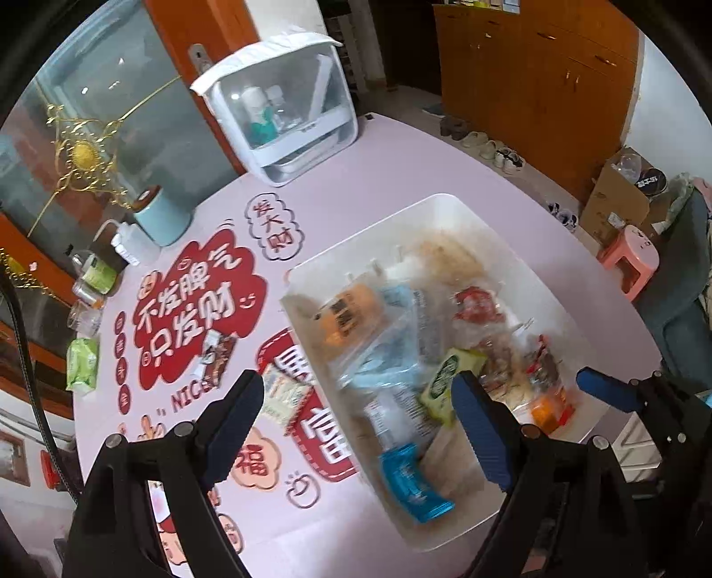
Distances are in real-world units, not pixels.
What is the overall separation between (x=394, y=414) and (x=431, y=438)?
4.3 centimetres

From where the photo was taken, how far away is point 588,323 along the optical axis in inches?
10.86

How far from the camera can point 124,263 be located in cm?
58.1

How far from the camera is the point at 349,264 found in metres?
0.341

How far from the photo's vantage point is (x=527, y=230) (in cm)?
36.5

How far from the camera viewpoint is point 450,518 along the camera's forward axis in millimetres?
200

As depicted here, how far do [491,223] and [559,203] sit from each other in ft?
4.626

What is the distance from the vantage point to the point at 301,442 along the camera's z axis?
0.974 ft

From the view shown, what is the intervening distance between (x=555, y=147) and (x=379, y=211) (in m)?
1.603

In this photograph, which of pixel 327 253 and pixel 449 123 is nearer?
pixel 327 253

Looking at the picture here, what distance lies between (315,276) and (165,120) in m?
0.569

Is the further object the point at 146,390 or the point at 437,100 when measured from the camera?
the point at 437,100

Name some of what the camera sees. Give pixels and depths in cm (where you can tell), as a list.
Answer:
- white-green packet (285, 394): 31.6 cm
- blue packet (412, 482): 19.0 cm
- green packet (82, 365)
- blue cup (163, 218): 49.5 cm
- white lidded storage box (285, 120): 44.6 cm
- white tray (446, 209): 32.7 cm

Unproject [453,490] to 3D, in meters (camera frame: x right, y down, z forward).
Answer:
(0.107, 0.204, 0.229)

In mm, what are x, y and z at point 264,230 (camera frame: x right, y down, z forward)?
(-168, -134, 484)

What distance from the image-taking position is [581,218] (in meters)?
1.104

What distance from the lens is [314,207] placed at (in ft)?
1.587
